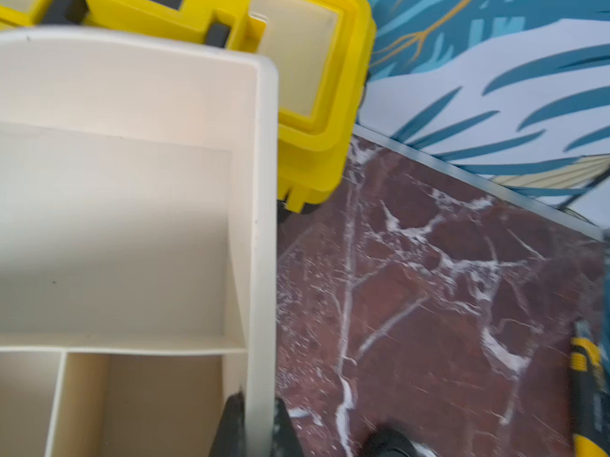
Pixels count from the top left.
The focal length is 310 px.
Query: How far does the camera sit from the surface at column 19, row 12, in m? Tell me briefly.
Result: About 0.192 metres from the camera.
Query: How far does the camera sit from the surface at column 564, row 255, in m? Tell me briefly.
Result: About 0.503 metres from the camera.
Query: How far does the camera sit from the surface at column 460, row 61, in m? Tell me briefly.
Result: About 0.370 metres from the camera.
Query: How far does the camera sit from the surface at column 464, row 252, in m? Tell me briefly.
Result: About 0.460 metres from the camera.
